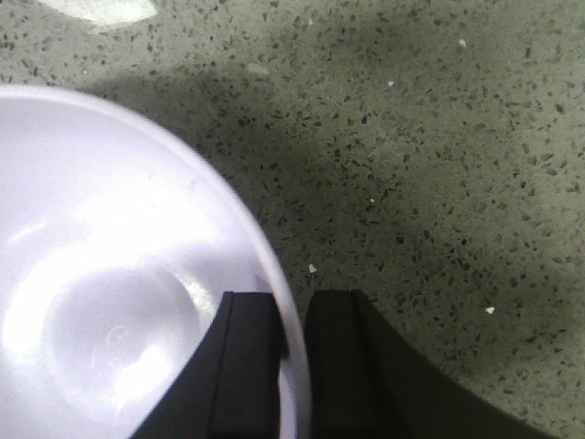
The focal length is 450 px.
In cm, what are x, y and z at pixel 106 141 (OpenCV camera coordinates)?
(-5.0, -1.7, 12.3)

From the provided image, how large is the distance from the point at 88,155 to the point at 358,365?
0.313 feet

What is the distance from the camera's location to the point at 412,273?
149 mm

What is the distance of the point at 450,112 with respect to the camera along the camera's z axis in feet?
0.490

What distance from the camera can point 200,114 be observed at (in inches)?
5.92

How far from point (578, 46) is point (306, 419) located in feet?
0.476

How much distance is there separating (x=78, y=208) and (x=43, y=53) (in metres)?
0.054

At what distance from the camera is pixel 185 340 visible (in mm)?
153

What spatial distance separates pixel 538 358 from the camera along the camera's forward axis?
0.487 feet

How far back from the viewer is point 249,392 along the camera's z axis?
0.075 m

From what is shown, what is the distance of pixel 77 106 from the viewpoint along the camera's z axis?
0.344 ft

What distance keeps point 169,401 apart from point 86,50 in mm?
125

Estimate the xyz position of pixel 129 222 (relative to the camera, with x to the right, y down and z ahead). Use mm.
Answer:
(-54, 6, 150)

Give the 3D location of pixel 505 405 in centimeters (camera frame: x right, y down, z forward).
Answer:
(7.0, 6.6, 14.9)

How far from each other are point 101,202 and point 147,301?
0.037 metres

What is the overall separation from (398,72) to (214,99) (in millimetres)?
61

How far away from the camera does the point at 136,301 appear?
0.516 feet

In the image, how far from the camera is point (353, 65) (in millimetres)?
150
